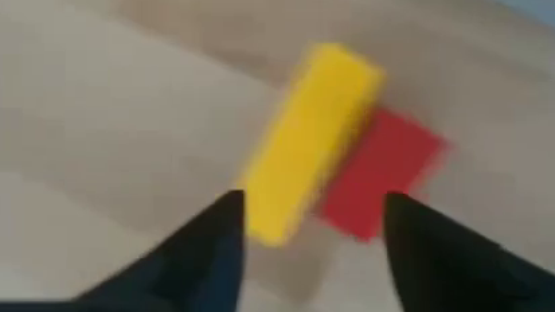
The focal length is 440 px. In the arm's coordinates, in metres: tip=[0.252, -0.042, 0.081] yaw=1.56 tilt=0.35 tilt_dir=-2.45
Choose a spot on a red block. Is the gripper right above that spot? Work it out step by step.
Red block: at (383, 174)
Going straight down, the gripper lands at: (340, 168)
Error right in the image ≈ 0.016 m
Error up in the image ≈ -0.001 m
Image right, in the arm's axes = (cos(yaw), sin(yaw)) = (cos(1.56), sin(1.56)) = (0.011, 1.000)
Image up, in the arm's axes = (-sin(yaw), cos(yaw)) = (-1.000, 0.011)
Move = error right × image right + error up × image up = 0.016 × (0.011, 1.000) + (-0.001) × (-1.000, 0.011) = (0.001, 0.016) m
New position = tip + move = (0.252, -0.042) + (0.001, 0.016) = (0.253, -0.026) m
Length of the move = √(0.001² + 0.016²) = 0.016 m
Lined up (within 0.02 m)? 0.016 < 0.02, so yes
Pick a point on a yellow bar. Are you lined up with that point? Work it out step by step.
Yellow bar: at (309, 144)
Going straight down, the gripper lands at: (340, 168)
Error right in the image ≈ -0.009 m
Error up in the image ≈ 0.011 m
Image right, in the arm's axes = (cos(yaw), sin(yaw)) = (cos(1.56), sin(1.56)) = (0.011, 1.000)
Image up, in the arm's axes = (-sin(yaw), cos(yaw)) = (-1.000, 0.011)
Move = error right × image right + error up × image up = -0.009 × (0.011, 1.000) + 0.011 × (-1.000, 0.011) = (-0.011, -0.009) m
New position = tip + move = (0.252, -0.042) + (-0.011, -0.009) = (0.241, -0.051) m
Length of the move = √((-0.011)² + (-0.009)²) = 0.014 m
Lined up (within 0.02 m)? 0.014 < 0.02, so yes
